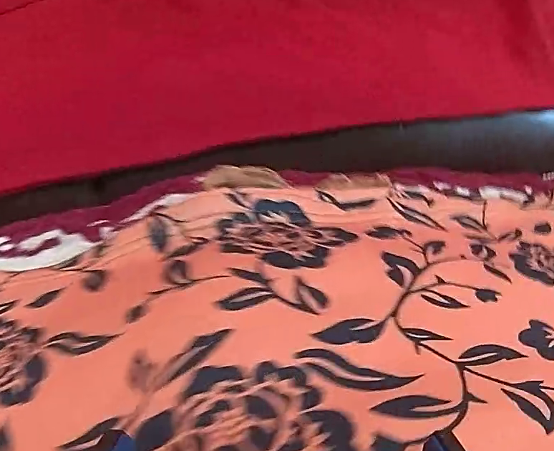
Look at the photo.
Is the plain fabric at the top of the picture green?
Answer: No, the plain fabric at the top is red.
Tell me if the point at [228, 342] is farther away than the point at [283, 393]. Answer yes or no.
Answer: Yes
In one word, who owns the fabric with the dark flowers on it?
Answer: Unknown
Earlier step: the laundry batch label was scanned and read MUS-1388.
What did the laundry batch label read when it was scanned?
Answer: The laundry batch label read MUS-1388.
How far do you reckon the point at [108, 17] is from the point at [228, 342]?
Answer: 428mm
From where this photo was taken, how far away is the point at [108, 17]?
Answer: 433mm
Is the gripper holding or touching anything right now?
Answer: Its tips are at the bottom edge over the orange floral fabric, but I can't tell whether they are touching or gripping it.
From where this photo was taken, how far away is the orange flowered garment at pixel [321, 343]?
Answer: 160mm
